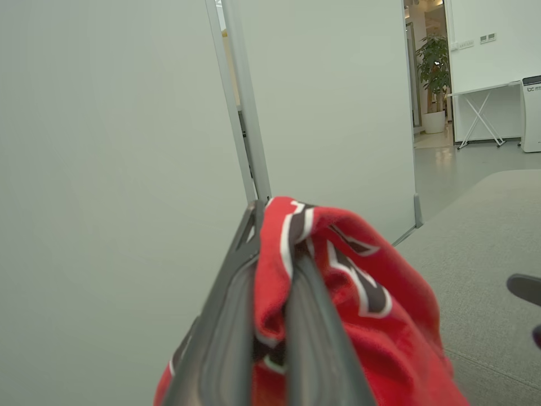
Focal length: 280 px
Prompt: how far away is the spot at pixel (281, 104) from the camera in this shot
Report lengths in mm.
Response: 777 millimeters

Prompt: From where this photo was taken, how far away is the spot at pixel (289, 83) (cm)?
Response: 78.8 centimeters

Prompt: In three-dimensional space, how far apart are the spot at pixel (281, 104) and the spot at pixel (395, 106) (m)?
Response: 0.681 meters

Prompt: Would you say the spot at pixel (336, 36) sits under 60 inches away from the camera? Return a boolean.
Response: true

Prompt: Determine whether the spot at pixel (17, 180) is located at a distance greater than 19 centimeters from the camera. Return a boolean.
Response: true

